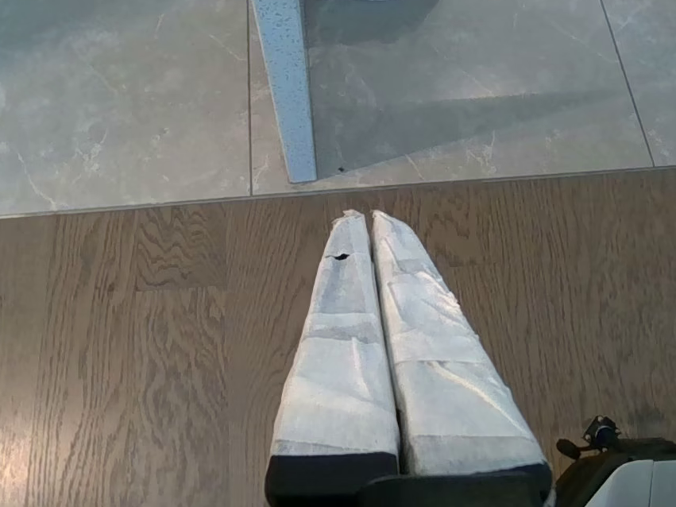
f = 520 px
Measured from the camera, the wood floor seen at (x=52, y=345) is 0.703 metres away.
The segment joining point (x=142, y=493) and the wood floor seen at (x=52, y=345) has a length of 0.239 metres.
The image puts point (x=274, y=149) at a depth of 0.809 metres.
